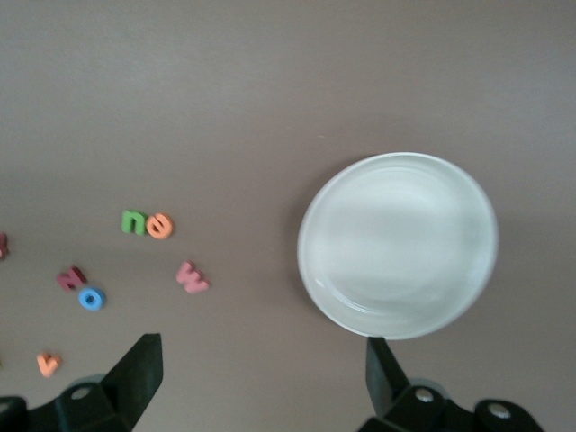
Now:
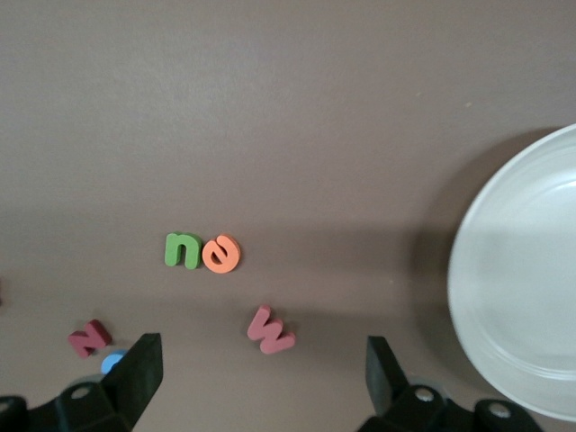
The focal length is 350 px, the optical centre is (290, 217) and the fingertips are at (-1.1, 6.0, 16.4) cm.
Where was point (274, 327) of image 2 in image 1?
[194, 275]
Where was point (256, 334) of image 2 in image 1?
[183, 279]
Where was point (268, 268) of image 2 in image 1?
[191, 236]
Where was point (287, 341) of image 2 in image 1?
[204, 285]
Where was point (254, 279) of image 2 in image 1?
[181, 243]
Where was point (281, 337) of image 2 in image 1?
[199, 282]
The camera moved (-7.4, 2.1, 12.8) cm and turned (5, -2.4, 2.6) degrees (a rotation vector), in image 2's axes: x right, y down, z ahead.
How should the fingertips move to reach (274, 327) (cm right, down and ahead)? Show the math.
Same point in image 1: (194, 275)
Lens distortion: small
Corrected for the turn = (194, 275) rotated by (-5, 2.4, -2.6) degrees = (211, 310)
Parallax in x = 211 - 274 = -63 px
Pixels from centre = 211 - 290 = -79 px
Depth = (focal length * move right - pixels from centre * move ahead) / parallax = (350 * (-7.4) - (-79) * 12.8) / (-63) = (-2590 - (-1011.2)) / (-63) = -1578.8 / (-63) = 25.1 cm
Right of the camera = (x - centre x) * depth / focal length = (274 - 290) * 25.1 / 350 = -1.1 cm
Down from the camera = (y - centre y) * depth / focal length = (327 - 217) * 25.1 / 350 = 7.9 cm
From the fingertips = (right, down, depth) - fingertips = (-1.1, 7.9, 25.1) - (-1.1, 6.0, 16.4) = (0.0, 1.9, 8.7) cm
Is that point where the fingertips would close? no
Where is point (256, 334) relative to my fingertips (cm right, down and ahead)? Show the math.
Same point in image 1: (183, 279)
Lens distortion: small
Corrected for the turn = (183, 279) rotated by (-5, 2.4, -2.6) degrees = (200, 315)
Parallax in x = 200 - 256 = -56 px
Pixels from centre = 200 - 290 = -90 px
Depth = (focal length * move right - pixels from centre * move ahead) / parallax = (350 * (-7.4) - (-90) * 12.8) / (-56) = (-2590 - (-1152)) / (-56) = -1438 / (-56) = 25.7 cm
Right of the camera = (x - centre x) * depth / focal length = (256 - 290) * 25.7 / 350 = -2.5 cm
Down from the camera = (y - centre y) * depth / focal length = (334 - 217) * 25.7 / 350 = 8.6 cm
From the fingertips = (right, down, depth) - fingertips = (-2.5, 8.6, 25.7) - (-1.1, 6.0, 16.4) = (-1.4, 2.6, 9.3) cm
Is that point where the fingertips would close? no
